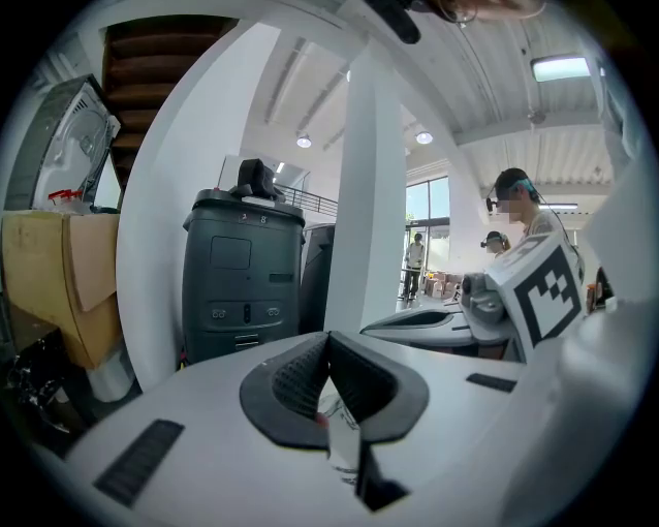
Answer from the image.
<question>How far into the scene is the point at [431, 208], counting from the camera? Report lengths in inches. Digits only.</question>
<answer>198.7</answer>
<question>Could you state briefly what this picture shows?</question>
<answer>The picture shows a fisheye view from behind a dark gripper in a bright, white-walled workspace with equipment and several people.</answer>
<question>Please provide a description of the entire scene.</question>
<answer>The photo is a wide-angle view of a bright indoor space with white walls, a white pillar and ceiling lights. A dark gripper is in the foreground, with a large dark case behind it and a brown box to the left. On the right are people wearing headgear near a white object bearing a black-and-white square marker, and another person stands near the windows in the background.</answer>
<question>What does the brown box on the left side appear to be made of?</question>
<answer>Cardboard.</answer>
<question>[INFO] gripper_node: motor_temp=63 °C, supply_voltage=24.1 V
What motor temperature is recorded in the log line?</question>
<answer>The recorded motor temperature is 63 °C.</answer>
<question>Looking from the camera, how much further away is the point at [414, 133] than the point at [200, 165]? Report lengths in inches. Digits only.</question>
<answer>115.6</answer>
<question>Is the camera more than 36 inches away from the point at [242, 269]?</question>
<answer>No.</answer>
